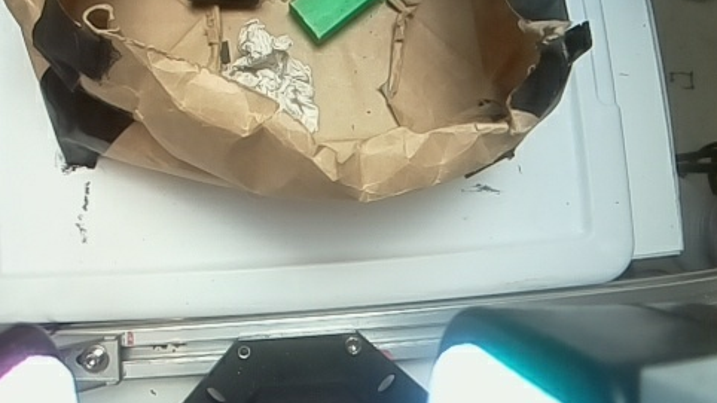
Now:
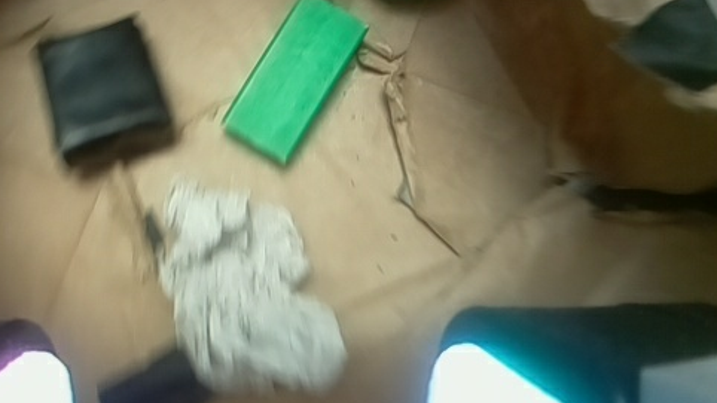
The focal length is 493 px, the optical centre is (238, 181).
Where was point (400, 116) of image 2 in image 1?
[399, 38]
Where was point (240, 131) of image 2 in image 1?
[298, 12]
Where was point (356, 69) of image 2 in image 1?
[383, 3]
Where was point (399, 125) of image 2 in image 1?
[396, 44]
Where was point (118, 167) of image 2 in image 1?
[216, 9]
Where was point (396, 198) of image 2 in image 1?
[378, 89]
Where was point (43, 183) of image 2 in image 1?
[167, 3]
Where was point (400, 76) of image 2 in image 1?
[409, 15]
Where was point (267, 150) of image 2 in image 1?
[310, 29]
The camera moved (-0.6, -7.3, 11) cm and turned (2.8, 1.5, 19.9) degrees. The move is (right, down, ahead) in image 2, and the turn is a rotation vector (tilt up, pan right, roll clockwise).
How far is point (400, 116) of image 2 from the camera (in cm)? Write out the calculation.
In image 1: (399, 38)
Lens distortion: small
Corrected for the turn = (399, 38) rotated by (-2.8, -1.5, -19.9) degrees = (330, 21)
Disparity in y = 21 − 116 = -95 px
Pixels from centre = 21 − 181 = -160 px
Depth = (focal length × move down − pixels from centre × move ahead) ÷ disparity = (493 × (-7.3) − (-160) × 11) ÷ (-95) = (-3598.9 − (-1760)) ÷ (-95) = -1838.9 ÷ (-95) = 19.4 cm
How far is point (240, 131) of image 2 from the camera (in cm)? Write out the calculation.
In image 1: (298, 12)
Lens distortion: small
Corrected for the turn = (298, 12) rotated by (-2.8, -1.5, -19.9) degrees = (228, 30)
Disparity in y = 30 − 131 = -101 px
Pixels from centre = 30 − 181 = -151 px
Depth = (focal length × move down − pixels from centre × move ahead) ÷ disparity = (493 × (-7.3) − (-151) × 11) ÷ (-101) = (-3598.9 − (-1661)) ÷ (-101) = -1937.9 ÷ (-101) = 19.2 cm
